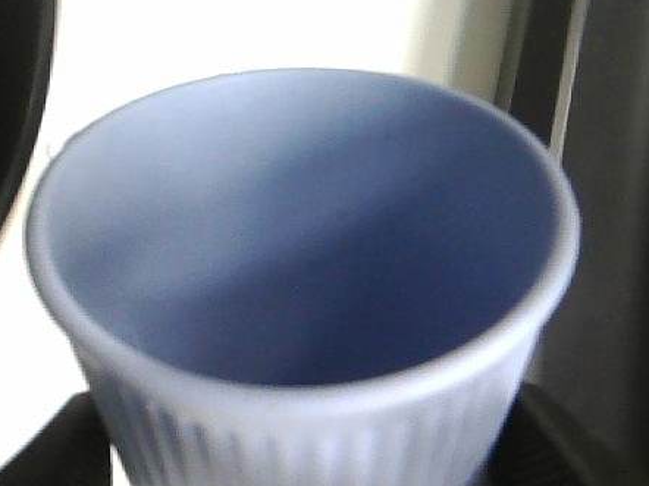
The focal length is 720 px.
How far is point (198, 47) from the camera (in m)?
0.42
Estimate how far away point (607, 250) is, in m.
0.36
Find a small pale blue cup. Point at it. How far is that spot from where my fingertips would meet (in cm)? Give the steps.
Where the fingertips would meet: at (310, 442), depth ~ 11.7 cm
Small pale blue cup: at (303, 270), depth ~ 17.5 cm
Forward = object depth - fingertip depth = 17.5 - 11.7 = 5.8 cm
Right of the fingertips ~ -0.2 cm
Down from the fingertips ~ -2.6 cm
Total distance = sqrt(forward**2 + right**2 + down**2) = sqrt(5.8**2 + (-0.2)**2 + (-2.6)**2) = 6.4 cm
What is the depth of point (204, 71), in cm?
42.1
